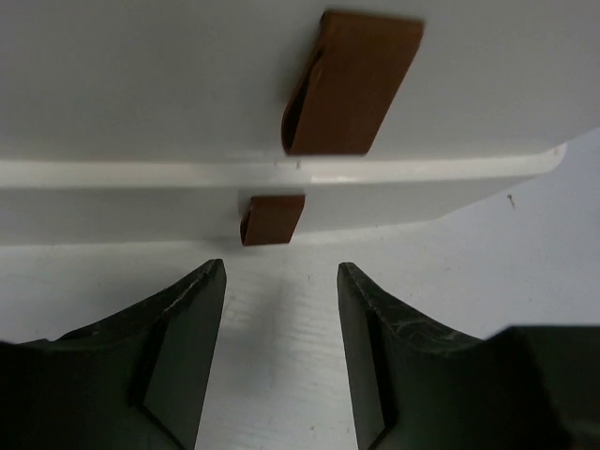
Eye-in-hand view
the spot at pixel column 561, row 250 behind the spot at pixel column 509, row 332 (depth) ... 22.2cm
farther object (the spot at pixel column 223, row 315 | the spot at pixel column 76, row 196) ... the spot at pixel column 223, row 315
viewer distance to the spot at pixel column 307, row 421 ... 18.0cm
the spot at pixel column 206, row 174 camera distance ... 12.1cm
the spot at pixel column 262, row 198 range from camera ... 13.8cm
